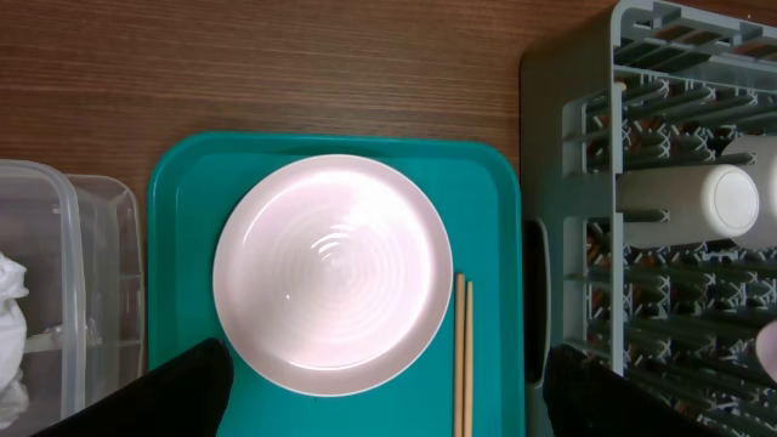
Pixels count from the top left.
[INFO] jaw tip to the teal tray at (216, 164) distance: 25.2 cm
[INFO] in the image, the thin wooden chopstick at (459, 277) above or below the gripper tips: above
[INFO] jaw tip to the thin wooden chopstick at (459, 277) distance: 26.3 cm
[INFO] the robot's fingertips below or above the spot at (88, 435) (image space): above
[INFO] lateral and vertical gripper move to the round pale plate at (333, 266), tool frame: left by 4.5 cm and down by 10.2 cm
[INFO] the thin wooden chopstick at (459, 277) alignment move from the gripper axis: right by 6.2 cm and down by 12.8 cm
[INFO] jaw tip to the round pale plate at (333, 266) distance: 22.8 cm
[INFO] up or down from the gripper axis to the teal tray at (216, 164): down
